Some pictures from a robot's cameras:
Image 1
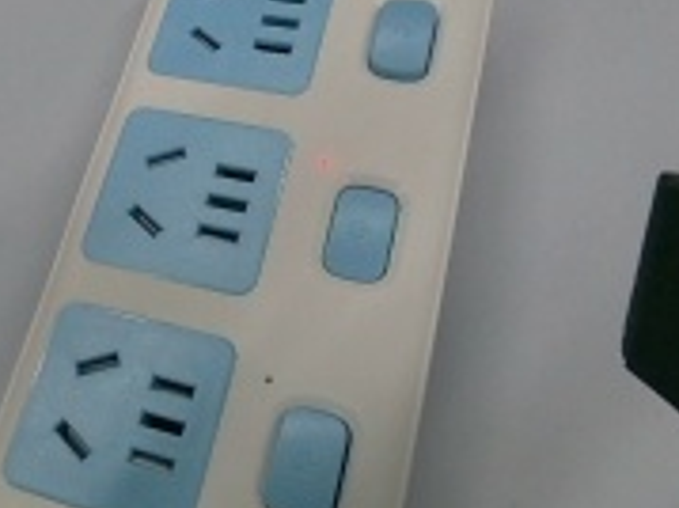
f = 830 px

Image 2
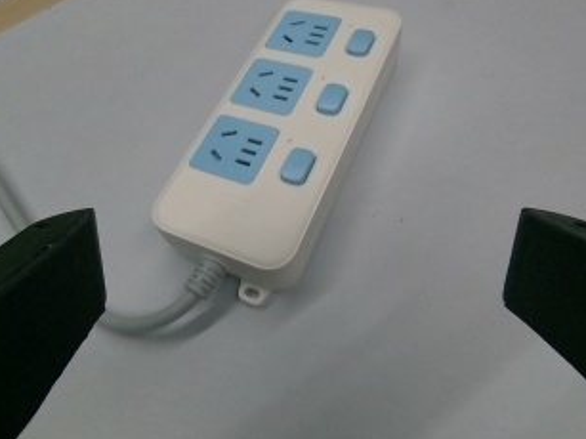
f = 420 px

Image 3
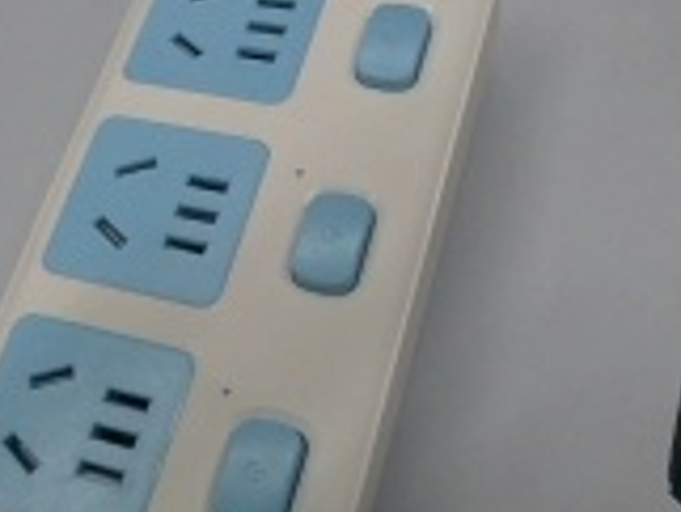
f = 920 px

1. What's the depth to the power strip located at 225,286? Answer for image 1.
149mm
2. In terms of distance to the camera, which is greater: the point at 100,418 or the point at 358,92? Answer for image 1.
the point at 358,92
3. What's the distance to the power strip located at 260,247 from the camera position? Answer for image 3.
160mm
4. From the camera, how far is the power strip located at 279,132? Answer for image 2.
197mm
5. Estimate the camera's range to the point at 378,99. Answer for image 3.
174mm
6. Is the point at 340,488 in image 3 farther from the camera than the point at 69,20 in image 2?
no
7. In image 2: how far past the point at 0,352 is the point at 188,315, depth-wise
130mm
